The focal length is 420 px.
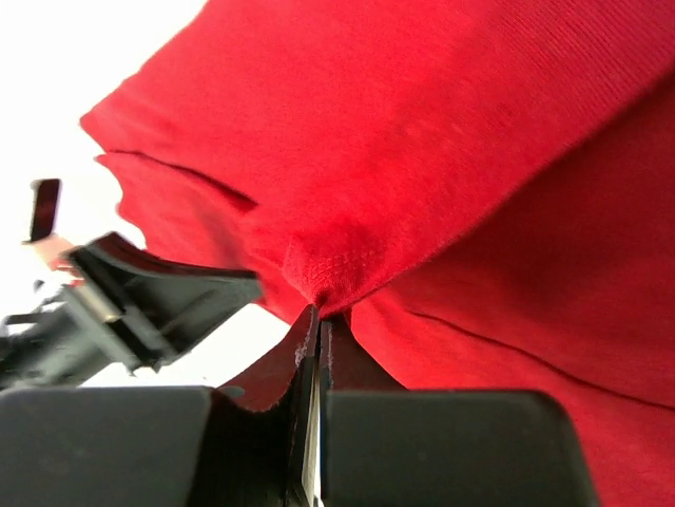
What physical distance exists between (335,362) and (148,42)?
0.27m

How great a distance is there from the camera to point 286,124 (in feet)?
0.63

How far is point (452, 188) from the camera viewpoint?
0.13 m

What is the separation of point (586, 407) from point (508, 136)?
9.2 cm

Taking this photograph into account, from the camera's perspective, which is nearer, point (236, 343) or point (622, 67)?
point (622, 67)

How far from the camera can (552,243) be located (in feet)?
0.39

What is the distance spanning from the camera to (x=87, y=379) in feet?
0.93

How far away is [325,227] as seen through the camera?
177mm

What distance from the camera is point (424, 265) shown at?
6.28 inches

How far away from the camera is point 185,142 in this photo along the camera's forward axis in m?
0.28

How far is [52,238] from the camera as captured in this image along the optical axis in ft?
0.86

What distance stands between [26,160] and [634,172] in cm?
71.4

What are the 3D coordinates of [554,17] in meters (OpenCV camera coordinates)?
(0.050, -0.055, 0.095)

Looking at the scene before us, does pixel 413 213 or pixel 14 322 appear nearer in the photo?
pixel 413 213

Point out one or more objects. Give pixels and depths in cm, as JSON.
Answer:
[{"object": "dark red t-shirt", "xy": [443, 136], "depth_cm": 13.2}]

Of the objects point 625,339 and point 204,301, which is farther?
point 204,301

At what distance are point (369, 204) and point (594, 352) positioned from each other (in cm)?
9.0

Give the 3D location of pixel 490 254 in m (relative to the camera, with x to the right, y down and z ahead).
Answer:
(0.049, -0.001, 0.136)
